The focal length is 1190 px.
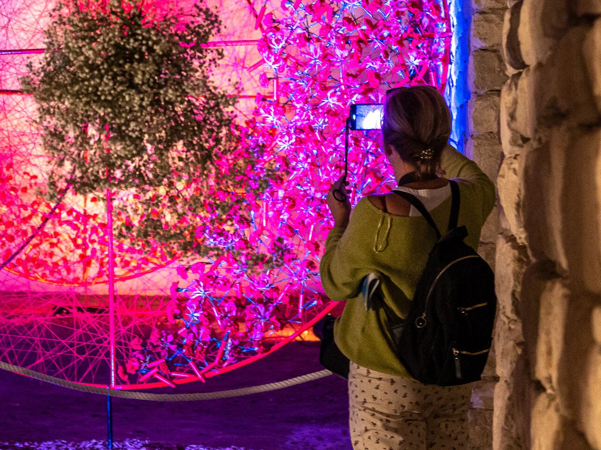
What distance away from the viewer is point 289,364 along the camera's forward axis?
809 cm

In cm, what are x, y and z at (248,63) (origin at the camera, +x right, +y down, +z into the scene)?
(-32, -98, 727)

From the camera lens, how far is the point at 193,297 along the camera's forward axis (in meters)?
5.83

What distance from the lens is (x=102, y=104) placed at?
4.46 metres

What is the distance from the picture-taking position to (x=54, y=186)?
183 inches

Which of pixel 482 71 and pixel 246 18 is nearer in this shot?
pixel 482 71

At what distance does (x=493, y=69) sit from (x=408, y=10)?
4.99 ft

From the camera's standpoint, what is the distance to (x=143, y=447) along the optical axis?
5.98 m

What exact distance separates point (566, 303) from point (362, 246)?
1222 millimetres

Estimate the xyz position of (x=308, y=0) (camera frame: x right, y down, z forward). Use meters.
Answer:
(0.04, -1.04, 5.56)

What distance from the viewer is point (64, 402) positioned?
6853 millimetres

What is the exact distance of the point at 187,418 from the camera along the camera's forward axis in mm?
6617

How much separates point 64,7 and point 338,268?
2.05 meters

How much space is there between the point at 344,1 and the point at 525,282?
3236 mm

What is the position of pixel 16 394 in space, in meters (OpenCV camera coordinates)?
(-1.69, 1.02, 7.03)

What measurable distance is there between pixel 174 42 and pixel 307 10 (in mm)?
1118

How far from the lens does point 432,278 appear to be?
3127mm

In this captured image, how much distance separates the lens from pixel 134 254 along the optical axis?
21.6 feet

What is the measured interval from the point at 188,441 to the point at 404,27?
7.79 feet
